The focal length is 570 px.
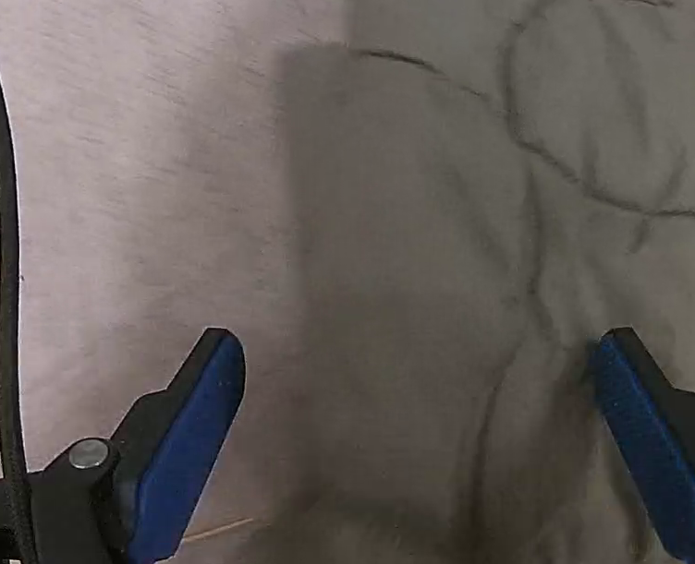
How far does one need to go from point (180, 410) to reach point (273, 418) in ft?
0.24

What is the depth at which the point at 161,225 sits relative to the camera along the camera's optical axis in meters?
0.17

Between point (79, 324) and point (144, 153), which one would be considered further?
point (144, 153)

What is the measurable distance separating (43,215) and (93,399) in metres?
0.05

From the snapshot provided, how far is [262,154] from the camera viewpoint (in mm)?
188

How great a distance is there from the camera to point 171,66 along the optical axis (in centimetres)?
18.0

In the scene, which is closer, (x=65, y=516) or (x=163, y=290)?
(x=65, y=516)

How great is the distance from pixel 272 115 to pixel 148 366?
0.319 ft

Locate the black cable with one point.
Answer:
(7,214)

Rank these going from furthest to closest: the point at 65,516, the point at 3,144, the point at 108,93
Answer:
the point at 108,93 → the point at 3,144 → the point at 65,516

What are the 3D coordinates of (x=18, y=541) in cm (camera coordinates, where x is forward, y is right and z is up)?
(6.3, -4.5, -3.7)

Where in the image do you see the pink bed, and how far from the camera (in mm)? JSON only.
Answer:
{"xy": [18, 77], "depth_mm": 153}

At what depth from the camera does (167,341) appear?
0.515ft

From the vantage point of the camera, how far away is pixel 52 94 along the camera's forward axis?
0.16 m

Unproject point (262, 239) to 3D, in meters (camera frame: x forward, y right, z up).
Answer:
(0.180, -0.027, 0.013)

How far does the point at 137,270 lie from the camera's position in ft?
0.52

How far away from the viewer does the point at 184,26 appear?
187 millimetres

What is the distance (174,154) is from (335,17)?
0.328ft

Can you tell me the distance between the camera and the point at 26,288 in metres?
0.14
